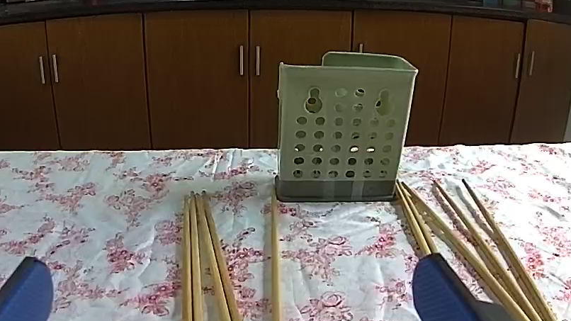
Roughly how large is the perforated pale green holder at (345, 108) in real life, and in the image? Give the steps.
Actual size ≈ 15.5 cm
Edges: (344, 200), (348, 52)
Apparent size = sqrt((348 - 344)^2 + (200 - 52)^2) = 148 px
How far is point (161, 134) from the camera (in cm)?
165.2
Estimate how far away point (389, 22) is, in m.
1.51
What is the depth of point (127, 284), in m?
0.32
